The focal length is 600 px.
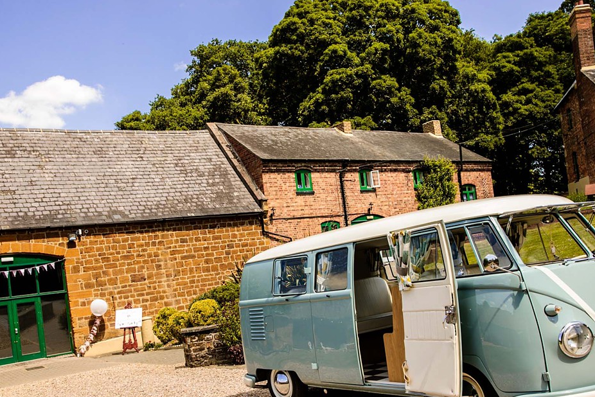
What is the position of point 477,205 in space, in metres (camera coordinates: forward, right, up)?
(6.35, 1.90, -0.08)

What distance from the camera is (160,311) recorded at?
67.1 feet

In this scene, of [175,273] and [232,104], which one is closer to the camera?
[175,273]

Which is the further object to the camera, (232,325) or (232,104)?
(232,104)

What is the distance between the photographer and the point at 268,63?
141 ft

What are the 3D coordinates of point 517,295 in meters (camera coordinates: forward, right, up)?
(5.63, 2.08, -0.91)

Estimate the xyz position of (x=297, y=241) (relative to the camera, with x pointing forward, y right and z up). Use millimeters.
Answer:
(8736, 5, -624)

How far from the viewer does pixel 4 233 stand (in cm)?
1960

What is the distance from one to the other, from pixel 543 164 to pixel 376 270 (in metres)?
42.3

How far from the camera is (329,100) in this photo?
3966 centimetres

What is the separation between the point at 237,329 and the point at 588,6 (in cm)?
2859

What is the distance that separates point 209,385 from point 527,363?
713 centimetres

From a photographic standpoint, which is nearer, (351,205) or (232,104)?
(351,205)

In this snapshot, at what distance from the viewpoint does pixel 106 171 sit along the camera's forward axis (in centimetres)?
2324

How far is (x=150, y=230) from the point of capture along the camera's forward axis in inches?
860

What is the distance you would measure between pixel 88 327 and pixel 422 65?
97.3ft

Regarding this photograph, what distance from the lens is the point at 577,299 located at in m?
5.64

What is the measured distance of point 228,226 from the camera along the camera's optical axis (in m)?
23.5

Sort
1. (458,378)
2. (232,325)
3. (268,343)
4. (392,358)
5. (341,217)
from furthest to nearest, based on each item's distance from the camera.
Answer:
(341,217)
(232,325)
(268,343)
(392,358)
(458,378)

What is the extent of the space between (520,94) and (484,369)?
141 ft

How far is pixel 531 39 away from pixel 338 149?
954 inches

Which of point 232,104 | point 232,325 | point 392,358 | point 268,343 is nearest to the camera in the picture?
point 392,358

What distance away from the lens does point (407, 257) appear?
21.0ft
